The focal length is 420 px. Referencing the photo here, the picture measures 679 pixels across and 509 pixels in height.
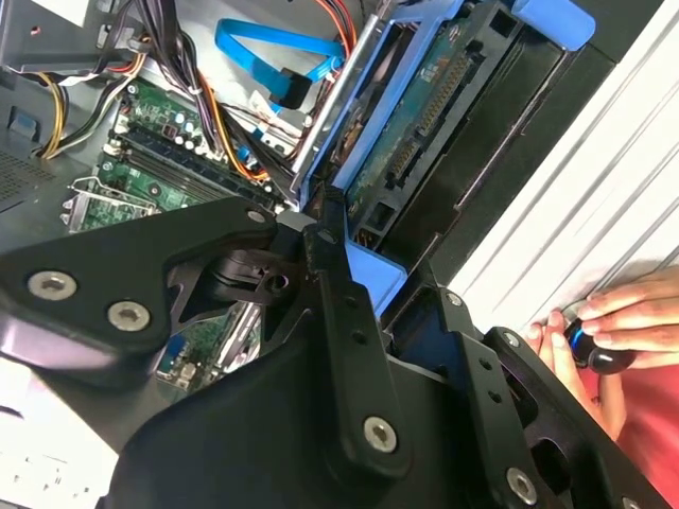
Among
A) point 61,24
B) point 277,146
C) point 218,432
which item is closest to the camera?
point 218,432

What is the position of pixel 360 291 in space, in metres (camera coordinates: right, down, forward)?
(0.005, 0.009, 0.099)

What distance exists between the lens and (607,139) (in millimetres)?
370

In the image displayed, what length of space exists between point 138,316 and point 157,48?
0.257 metres

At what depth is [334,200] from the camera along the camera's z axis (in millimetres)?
150

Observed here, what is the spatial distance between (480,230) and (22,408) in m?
0.200

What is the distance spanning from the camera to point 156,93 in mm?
342

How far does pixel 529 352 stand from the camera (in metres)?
0.120

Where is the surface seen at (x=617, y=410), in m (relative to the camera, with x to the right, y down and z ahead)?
(0.303, 0.173, 0.449)

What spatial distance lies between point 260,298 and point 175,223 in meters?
0.033

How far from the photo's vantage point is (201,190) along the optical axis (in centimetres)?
36.9

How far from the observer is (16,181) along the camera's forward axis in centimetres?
30.9

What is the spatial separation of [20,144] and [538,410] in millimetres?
430

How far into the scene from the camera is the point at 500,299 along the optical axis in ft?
1.451

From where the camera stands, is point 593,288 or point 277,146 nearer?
point 277,146

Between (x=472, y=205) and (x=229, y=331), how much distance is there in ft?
0.817

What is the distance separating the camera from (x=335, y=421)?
6.5cm

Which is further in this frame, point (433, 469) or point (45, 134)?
point (45, 134)

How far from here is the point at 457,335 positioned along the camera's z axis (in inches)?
4.07

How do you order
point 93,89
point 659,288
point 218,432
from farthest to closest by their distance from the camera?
point 659,288 > point 93,89 > point 218,432

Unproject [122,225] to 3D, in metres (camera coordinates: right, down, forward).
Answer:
(-0.044, -0.005, 0.086)

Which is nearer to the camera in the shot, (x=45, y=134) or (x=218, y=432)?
(x=218, y=432)

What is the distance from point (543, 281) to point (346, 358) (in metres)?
0.414
